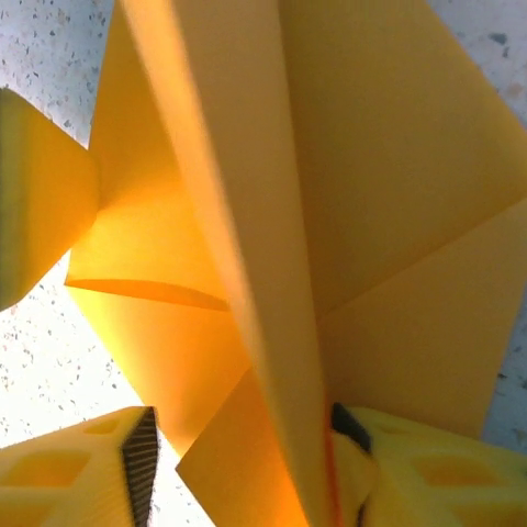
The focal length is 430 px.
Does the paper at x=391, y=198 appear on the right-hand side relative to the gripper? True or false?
true
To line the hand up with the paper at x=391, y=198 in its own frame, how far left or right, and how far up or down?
right by 2.9 cm and up by 4.7 cm
